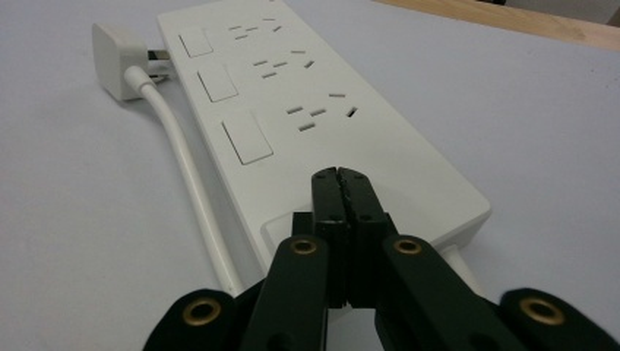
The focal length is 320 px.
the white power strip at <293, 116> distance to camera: 15 cm
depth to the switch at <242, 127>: 14 cm
